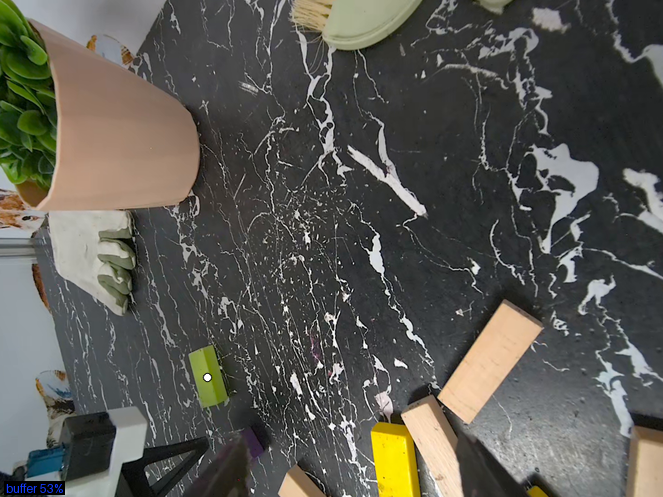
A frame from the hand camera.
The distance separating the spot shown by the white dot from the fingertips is thirty centimetres.
